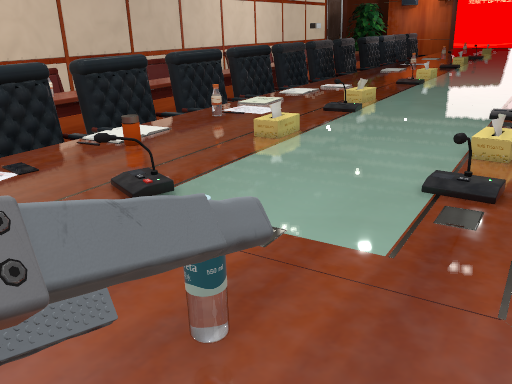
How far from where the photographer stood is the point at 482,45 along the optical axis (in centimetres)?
1054.7

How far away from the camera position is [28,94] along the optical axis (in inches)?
100.24

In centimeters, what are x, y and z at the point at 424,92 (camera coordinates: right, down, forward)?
(118.1, -69.8, 323.5)

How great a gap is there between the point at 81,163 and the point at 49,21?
445.9 centimetres

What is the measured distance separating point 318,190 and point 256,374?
0.774 metres

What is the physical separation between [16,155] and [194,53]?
82.34 inches

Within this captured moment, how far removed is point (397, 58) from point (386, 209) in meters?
7.692

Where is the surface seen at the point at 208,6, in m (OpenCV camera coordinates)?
(-0.788, -3.079, 7.656)

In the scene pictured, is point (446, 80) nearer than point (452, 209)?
No

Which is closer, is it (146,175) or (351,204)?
(351,204)

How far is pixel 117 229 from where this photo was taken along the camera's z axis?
104 mm

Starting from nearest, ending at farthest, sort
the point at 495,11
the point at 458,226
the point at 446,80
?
the point at 458,226
the point at 446,80
the point at 495,11

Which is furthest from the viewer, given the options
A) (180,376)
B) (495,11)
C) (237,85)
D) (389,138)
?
(495,11)

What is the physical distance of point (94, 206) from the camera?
101 millimetres

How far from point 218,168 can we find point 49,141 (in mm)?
1530

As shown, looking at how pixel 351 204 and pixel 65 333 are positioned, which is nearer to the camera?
pixel 65 333

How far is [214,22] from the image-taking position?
784.7 cm

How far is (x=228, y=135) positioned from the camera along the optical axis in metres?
2.093

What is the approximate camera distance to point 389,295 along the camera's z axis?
0.802m

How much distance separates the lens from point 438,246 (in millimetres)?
973

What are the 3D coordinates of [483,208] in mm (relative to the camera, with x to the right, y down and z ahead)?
(575, 42, 1166)

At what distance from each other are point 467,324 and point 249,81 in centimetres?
381.0

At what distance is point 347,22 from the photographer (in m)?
12.546
